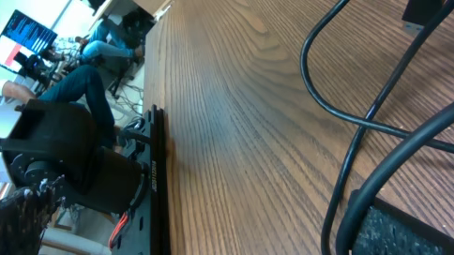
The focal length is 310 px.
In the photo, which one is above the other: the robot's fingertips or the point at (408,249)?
the robot's fingertips
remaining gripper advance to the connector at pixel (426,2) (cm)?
roughly 11.0 cm
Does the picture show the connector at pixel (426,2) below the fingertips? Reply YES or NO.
NO
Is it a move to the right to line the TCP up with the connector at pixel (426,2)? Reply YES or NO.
YES
